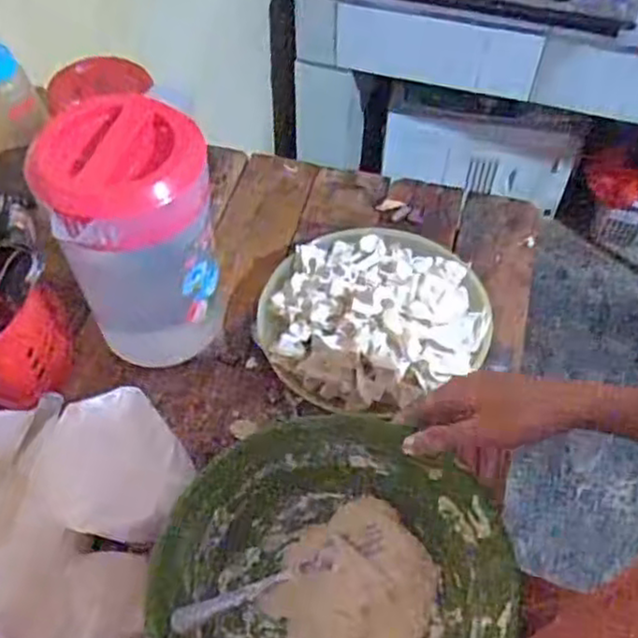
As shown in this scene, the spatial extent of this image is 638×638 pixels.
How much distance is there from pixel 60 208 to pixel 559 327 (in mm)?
1403

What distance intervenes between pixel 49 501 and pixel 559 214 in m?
1.60

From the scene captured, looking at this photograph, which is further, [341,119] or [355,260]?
[341,119]

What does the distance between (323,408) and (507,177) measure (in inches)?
51.14

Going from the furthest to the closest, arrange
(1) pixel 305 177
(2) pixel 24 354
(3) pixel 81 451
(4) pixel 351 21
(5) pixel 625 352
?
(5) pixel 625 352, (4) pixel 351 21, (1) pixel 305 177, (2) pixel 24 354, (3) pixel 81 451

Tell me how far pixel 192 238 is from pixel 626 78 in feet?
3.79

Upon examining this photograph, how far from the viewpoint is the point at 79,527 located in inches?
19.13

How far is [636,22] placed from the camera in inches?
54.11

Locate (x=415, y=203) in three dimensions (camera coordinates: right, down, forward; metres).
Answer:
(0.110, -0.132, 0.810)

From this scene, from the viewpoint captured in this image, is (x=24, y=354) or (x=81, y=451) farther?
(x=24, y=354)

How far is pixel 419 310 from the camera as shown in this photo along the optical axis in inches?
25.10

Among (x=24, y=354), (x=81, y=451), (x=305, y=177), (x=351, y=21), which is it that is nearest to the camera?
(x=81, y=451)

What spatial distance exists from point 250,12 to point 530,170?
2.495 ft

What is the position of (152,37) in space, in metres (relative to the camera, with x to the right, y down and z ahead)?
(-0.356, -0.602, 1.525)

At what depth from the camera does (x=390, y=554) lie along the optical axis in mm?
545

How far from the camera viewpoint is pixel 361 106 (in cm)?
164.4

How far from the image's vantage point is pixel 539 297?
1727 millimetres

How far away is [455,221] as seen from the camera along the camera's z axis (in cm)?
79.7

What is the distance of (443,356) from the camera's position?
62.8 cm

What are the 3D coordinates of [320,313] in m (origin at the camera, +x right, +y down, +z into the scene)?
(0.001, -0.005, 0.653)

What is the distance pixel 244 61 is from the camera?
159.5cm

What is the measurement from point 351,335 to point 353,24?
3.358 feet

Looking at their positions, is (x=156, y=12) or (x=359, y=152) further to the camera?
(x=359, y=152)
